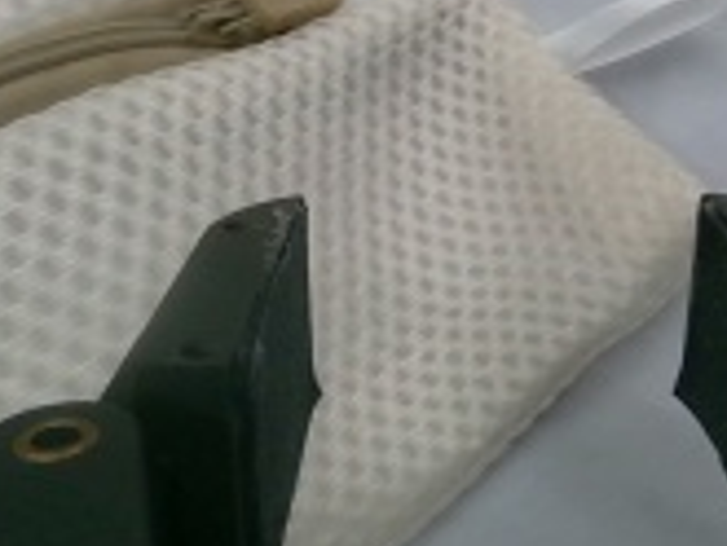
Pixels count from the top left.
Check whether the distance from the camera to the surface at (411, 350) is below 0.16 m.
Answer: Yes
I want to know how far the surface at (530, 151) is from the camera. Tell me briefly.
Answer: Somewhere near 0.135 m.
Estimate the distance that separates the surface at (522, 451) and the surface at (288, 68). Tell me briefly.
Answer: Looks like 0.061 m.
How far off is the surface at (711, 156) from whoever took this picture? Tell me briefly.
Answer: 0.153 m from the camera.
So how far is the surface at (711, 156) from the surface at (530, 151)? Tell me briefly.
Answer: Best guess: 0.038 m.
